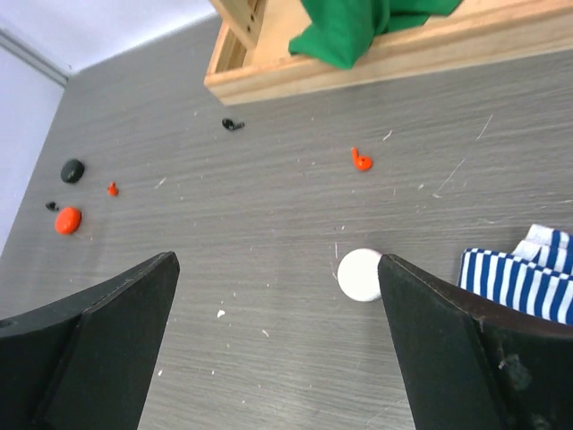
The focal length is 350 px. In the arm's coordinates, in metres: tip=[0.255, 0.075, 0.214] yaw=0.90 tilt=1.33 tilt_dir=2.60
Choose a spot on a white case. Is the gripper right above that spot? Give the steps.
White case: pixel (360, 274)
Going straight down, the gripper lands at: (387, 321)
Offset right in the image ≈ -0.016 m
Offset up in the image ≈ 0.042 m
Image right, in the arm's axes = (cos(yaw), sin(yaw)) = (cos(0.90), sin(0.90)) = (0.622, 0.783)
Image up, in the arm's axes = (-sin(yaw), cos(yaw)) = (-0.783, 0.622)
Move = offset right × image right + offset up × image up = -0.016 × (0.622, 0.783) + 0.042 × (-0.783, 0.622) = (-0.043, 0.014) m
New position = tip + move = (0.255, 0.075) + (-0.043, 0.014) = (0.212, 0.089) m
Distance to move = √((-0.043)² + 0.014²) = 0.045 m
Lined up (within 0.02 m)? 0.045 ≥ 0.02, so no
